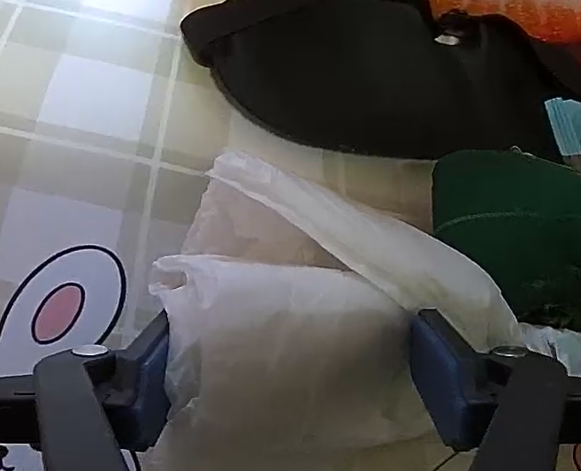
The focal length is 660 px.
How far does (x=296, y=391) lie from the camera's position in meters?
0.136

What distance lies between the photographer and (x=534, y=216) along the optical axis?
189mm

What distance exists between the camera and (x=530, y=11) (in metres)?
0.294

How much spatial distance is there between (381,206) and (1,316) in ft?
0.436

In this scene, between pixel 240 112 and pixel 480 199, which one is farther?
pixel 240 112

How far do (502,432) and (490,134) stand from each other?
0.199 meters

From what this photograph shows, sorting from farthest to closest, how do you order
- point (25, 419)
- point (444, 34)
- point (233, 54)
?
1. point (444, 34)
2. point (233, 54)
3. point (25, 419)

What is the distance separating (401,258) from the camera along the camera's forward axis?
0.142m

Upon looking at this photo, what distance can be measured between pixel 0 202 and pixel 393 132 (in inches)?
5.56

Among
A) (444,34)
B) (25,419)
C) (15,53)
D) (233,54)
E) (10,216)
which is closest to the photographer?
(25,419)

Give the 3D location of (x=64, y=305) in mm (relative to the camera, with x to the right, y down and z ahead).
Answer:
(-62, 20, 174)

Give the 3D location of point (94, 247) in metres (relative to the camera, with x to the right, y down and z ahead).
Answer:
(-0.057, 0.004, 0.187)

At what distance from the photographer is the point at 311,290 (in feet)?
0.441

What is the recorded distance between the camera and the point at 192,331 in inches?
5.23

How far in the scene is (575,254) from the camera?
18.7 centimetres

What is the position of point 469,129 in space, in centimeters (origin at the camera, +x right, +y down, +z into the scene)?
(7.2, -4.2, 25.6)

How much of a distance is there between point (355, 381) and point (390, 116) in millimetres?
133

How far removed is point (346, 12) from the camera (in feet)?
0.873

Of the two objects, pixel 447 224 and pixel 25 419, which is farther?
pixel 447 224

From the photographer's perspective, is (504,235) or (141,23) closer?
(504,235)

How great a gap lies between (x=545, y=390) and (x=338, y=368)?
5.4cm

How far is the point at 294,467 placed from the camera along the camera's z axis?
158 millimetres

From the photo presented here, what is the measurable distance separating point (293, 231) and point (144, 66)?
12.1 cm
